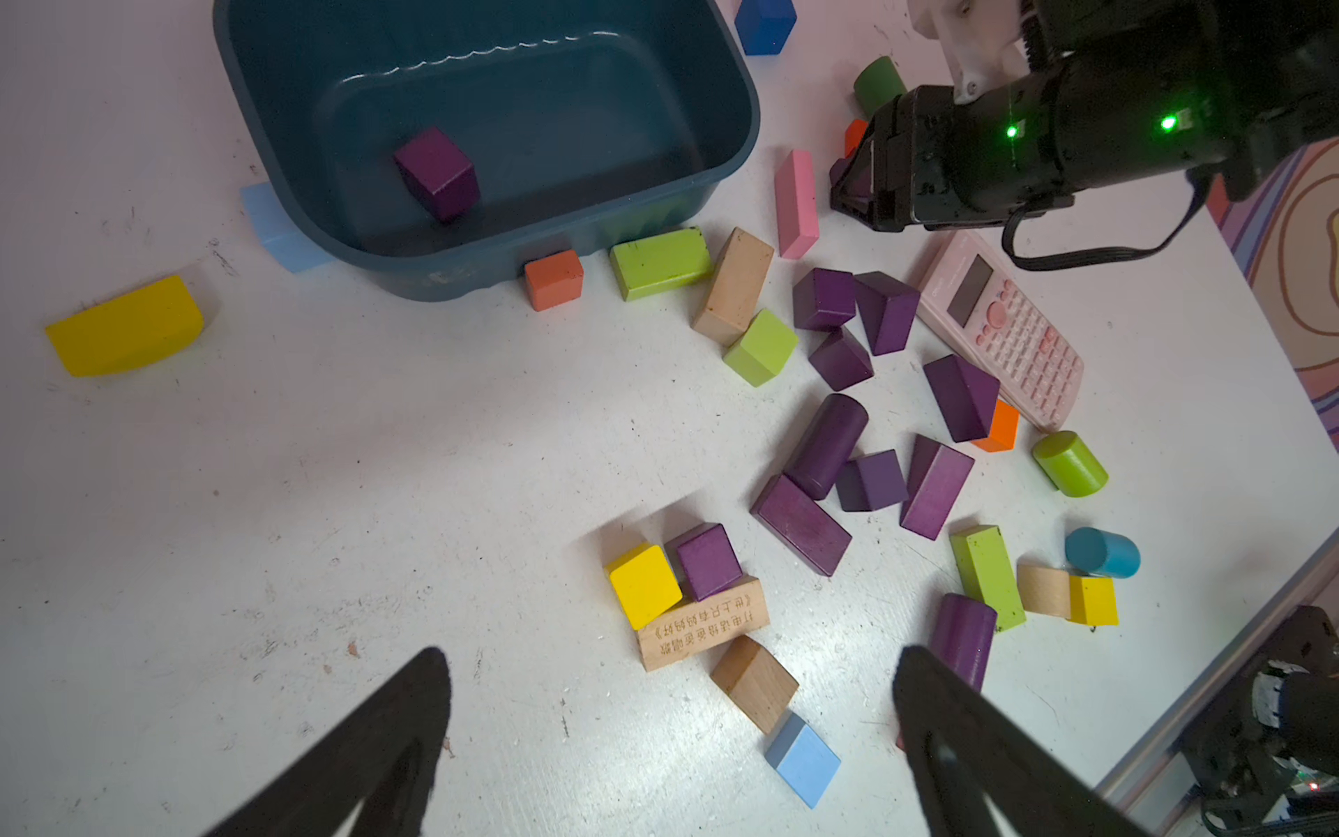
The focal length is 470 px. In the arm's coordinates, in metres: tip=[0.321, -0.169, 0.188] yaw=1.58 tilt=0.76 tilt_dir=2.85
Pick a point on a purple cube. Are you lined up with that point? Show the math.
Purple cube: at (434, 164)
Spot straight below the gripper: (589, 590)
Error right in the image ≈ -0.092 m
Error up in the image ≈ 0.204 m
Image right, in the arm's axes = (cos(yaw), sin(yaw)) = (cos(1.58), sin(1.58)) = (-0.009, 1.000)
Image up, in the arm's axes = (-sin(yaw), cos(yaw)) = (-1.000, -0.009)
Move = error right × image right + error up × image up = -0.092 × (-0.009, 1.000) + 0.204 × (-1.000, -0.009) = (-0.203, -0.094) m
Target = tip + move = (0.321, -0.169) + (-0.203, -0.094) = (0.118, -0.263) m
Distance to move = √((-0.203)² + (-0.094)²) = 0.224 m
Lined up (within 0.02 m)? 0.224 ≥ 0.02, so no
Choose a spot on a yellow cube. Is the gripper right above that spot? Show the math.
Yellow cube: at (644, 582)
Spot straight below the gripper: (589, 590)
Error right in the image ≈ 0.024 m
Error up in the image ≈ 0.005 m
Image right, in the arm's axes = (cos(yaw), sin(yaw)) = (cos(1.58), sin(1.58)) = (-0.009, 1.000)
Image up, in the arm's axes = (-sin(yaw), cos(yaw)) = (-1.000, -0.009)
Move = error right × image right + error up × image up = 0.024 × (-0.009, 1.000) + 0.005 × (-1.000, -0.009) = (-0.005, 0.024) m
Target = tip + move = (0.321, -0.169) + (-0.005, 0.024) = (0.316, -0.145) m
Distance to move = √((-0.005)² + 0.024²) = 0.025 m
Lined up (within 0.02 m)? 0.025 ≥ 0.02, so no
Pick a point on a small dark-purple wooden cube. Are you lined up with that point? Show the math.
Small dark-purple wooden cube: at (872, 486)
Spot straight below the gripper: (589, 590)
Error right in the image ≈ 0.160 m
Error up in the image ≈ 0.053 m
Image right, in the arm's axes = (cos(yaw), sin(yaw)) = (cos(1.58), sin(1.58)) = (-0.009, 1.000)
Image up, in the arm's axes = (-sin(yaw), cos(yaw)) = (-1.000, -0.009)
Move = error right × image right + error up × image up = 0.160 × (-0.009, 1.000) + 0.053 × (-1.000, -0.009) = (-0.054, 0.160) m
Target = tip + move = (0.321, -0.169) + (-0.054, 0.160) = (0.267, -0.009) m
Distance to move = √((-0.054)² + 0.160²) = 0.169 m
Lined up (within 0.02 m)? 0.169 ≥ 0.02, so no
